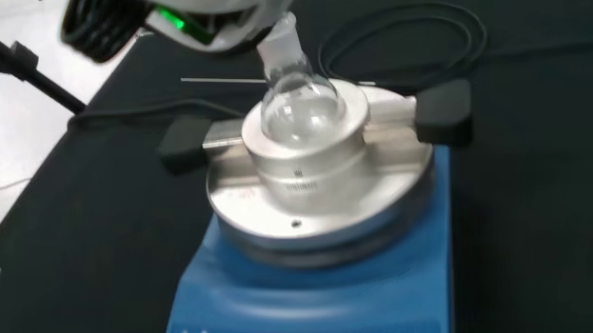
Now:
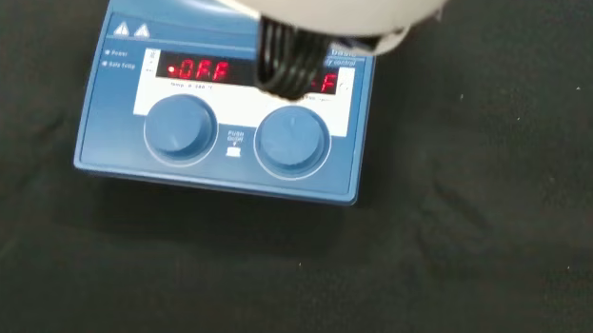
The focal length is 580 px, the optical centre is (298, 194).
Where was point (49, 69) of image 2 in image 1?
out of view
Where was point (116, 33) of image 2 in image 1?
out of view
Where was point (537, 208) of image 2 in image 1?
out of view
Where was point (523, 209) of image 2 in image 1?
out of view
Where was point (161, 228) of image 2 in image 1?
out of view
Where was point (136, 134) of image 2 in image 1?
out of view
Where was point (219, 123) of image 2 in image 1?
out of view
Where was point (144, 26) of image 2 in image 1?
out of view
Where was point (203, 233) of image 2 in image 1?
out of view
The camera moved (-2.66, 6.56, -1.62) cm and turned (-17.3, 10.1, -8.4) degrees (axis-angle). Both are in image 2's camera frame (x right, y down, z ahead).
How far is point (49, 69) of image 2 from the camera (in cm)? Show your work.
Same point in image 1: out of view, so can't triangulate
Depth ~ 39.9 cm
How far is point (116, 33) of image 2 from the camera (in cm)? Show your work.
Same point in image 1: out of view, so can't triangulate
Depth ~ 34.4 cm
